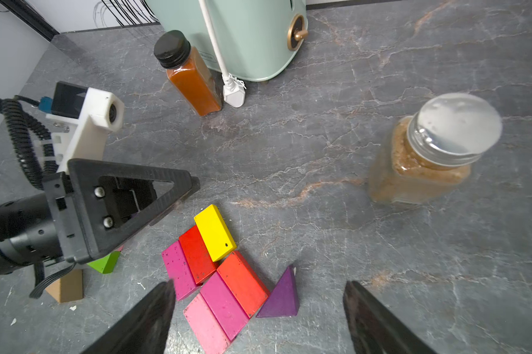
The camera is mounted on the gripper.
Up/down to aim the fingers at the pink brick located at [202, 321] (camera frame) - down
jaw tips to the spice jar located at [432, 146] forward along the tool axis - 57 millimetres
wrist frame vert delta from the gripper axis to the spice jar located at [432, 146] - up: 49 millimetres
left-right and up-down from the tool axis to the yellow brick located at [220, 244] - left: 49 millimetres / down: 89 millimetres
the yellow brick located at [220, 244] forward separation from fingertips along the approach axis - 122 millimetres
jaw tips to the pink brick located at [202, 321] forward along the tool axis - 70 millimetres
